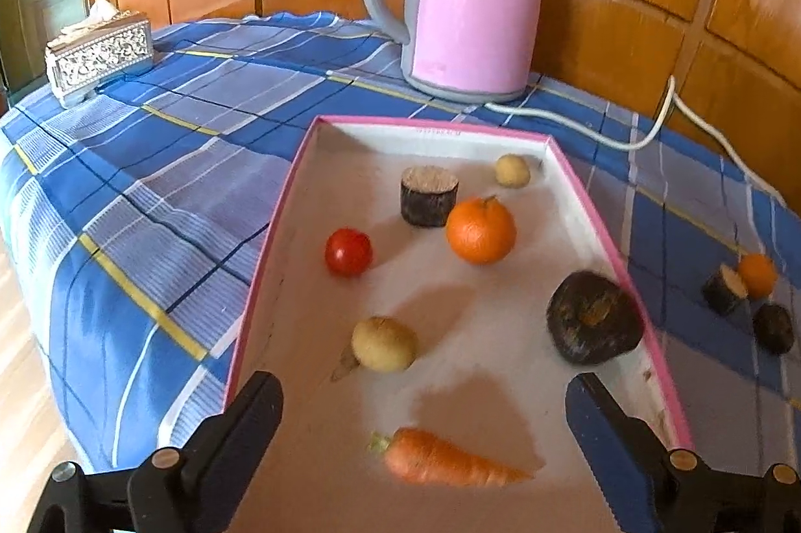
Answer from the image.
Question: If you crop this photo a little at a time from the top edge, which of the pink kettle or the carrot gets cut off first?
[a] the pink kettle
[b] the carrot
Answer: a

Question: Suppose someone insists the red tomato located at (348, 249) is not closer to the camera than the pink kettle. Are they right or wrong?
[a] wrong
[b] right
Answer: a

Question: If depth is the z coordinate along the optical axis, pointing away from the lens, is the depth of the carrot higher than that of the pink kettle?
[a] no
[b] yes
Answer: a

